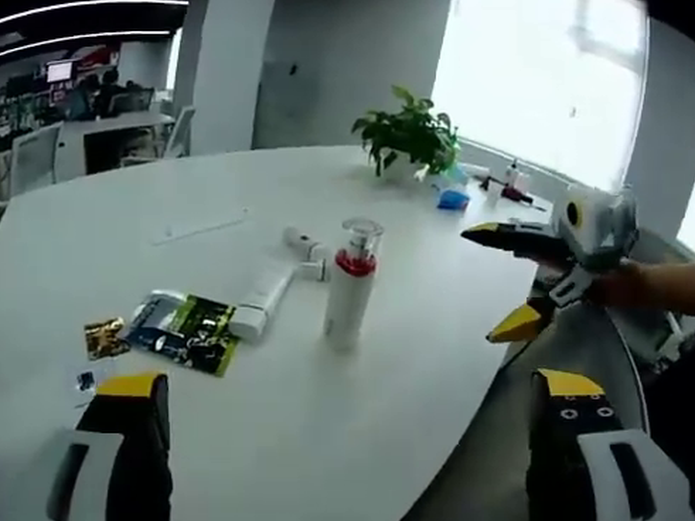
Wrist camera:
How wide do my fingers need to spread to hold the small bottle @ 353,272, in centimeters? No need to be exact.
I'd estimate 5 centimeters.

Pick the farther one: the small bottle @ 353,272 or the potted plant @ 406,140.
That would be the potted plant.

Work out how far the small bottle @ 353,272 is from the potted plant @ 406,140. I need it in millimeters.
I'd say 818 millimeters.

